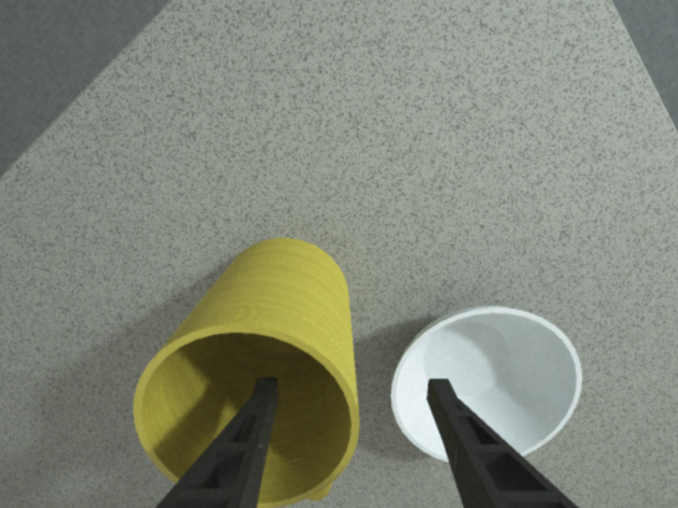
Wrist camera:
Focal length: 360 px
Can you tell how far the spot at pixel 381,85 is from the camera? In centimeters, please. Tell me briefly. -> 20.0 centimeters or so.
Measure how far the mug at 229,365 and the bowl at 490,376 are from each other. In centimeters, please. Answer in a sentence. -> I'd say 17.6 centimeters.
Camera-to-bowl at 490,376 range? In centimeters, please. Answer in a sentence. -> It's 25.5 centimeters away.
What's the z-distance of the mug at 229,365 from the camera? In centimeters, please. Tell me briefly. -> 21.3 centimeters.
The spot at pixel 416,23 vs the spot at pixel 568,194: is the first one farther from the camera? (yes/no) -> no
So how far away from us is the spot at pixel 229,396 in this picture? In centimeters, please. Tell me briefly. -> Around 19.5 centimeters.
